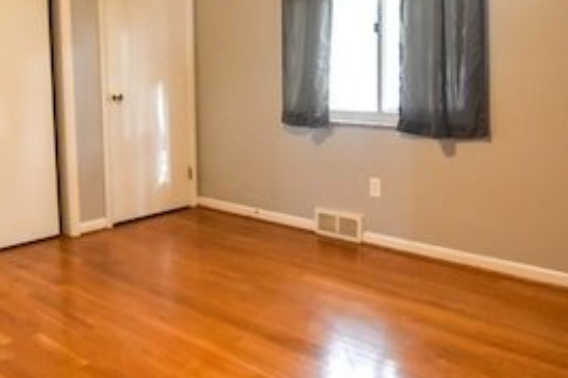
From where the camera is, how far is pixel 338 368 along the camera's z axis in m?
2.52

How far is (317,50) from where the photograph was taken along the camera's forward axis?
4.01 meters

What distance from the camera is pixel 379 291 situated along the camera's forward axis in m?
3.31

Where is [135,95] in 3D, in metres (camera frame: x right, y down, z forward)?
(-1.16, -0.74, 4.52)

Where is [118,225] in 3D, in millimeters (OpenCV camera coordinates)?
(-1265, 260, 4532)

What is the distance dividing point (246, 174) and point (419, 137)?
1.54 meters

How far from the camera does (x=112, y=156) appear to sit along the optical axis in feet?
14.5

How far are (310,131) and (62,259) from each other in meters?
1.87

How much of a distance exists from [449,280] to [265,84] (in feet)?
6.44

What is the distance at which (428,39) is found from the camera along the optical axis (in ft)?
11.4

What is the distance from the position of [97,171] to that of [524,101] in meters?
2.91

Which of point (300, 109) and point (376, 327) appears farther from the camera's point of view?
point (300, 109)

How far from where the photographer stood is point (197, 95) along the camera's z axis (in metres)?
4.95

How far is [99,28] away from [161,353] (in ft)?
8.40

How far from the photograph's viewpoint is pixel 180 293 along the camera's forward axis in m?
3.25

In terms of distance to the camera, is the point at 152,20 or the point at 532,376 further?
the point at 152,20

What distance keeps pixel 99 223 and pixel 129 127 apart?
0.75 meters

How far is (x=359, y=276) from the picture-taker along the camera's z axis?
352 centimetres

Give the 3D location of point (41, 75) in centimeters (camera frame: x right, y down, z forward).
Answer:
(-168, -79, 399)

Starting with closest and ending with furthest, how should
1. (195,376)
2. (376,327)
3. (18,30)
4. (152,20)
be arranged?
(195,376), (376,327), (18,30), (152,20)

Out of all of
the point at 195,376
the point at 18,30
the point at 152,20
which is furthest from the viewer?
the point at 152,20

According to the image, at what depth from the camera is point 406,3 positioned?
11.5 ft

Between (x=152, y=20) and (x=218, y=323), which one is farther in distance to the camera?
(x=152, y=20)
